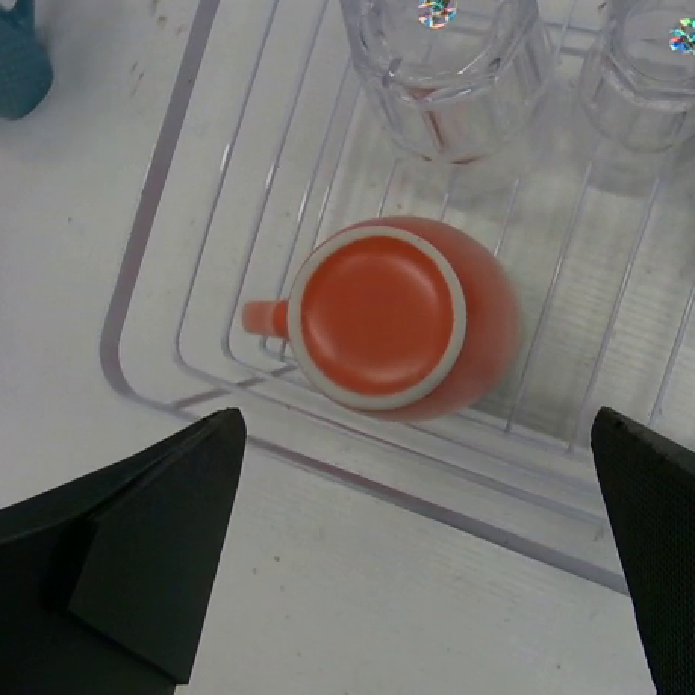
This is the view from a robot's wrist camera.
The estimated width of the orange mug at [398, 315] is 7.5cm.
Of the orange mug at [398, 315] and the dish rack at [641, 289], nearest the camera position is the orange mug.
